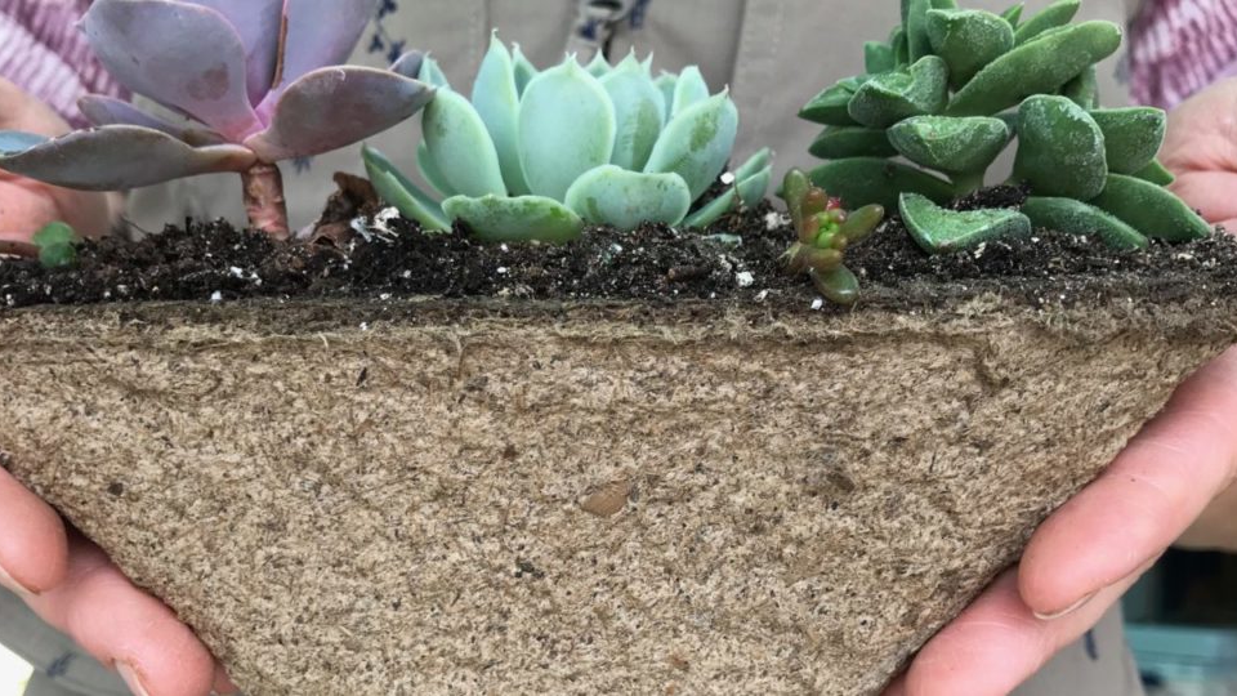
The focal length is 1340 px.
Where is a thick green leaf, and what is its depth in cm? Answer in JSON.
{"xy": [1036, 68], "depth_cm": 27.0}
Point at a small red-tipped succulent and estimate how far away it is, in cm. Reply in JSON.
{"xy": [825, 237], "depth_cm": 24.0}
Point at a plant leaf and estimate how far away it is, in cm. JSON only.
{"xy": [107, 156], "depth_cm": 25.3}
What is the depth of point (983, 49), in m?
0.27
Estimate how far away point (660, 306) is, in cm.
24.5
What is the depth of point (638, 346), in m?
0.25
